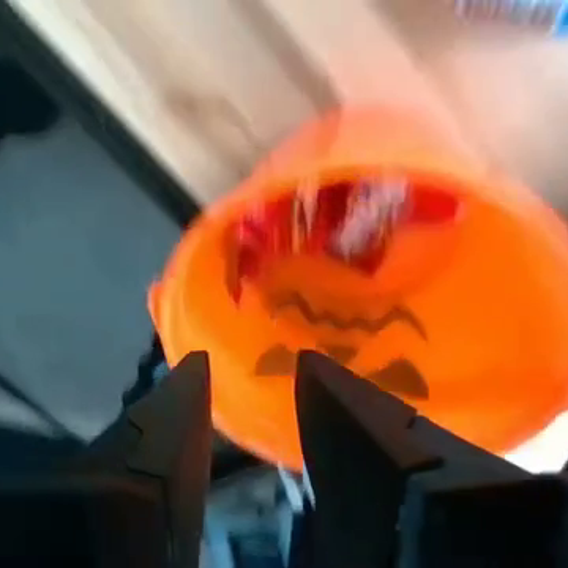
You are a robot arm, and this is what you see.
The Euclidean distance from the gripper fingertips to the red candy at (338,221) is 6.8in.
The gap from the gripper tips to the orange bowl at (390,300) is around 7.2in.
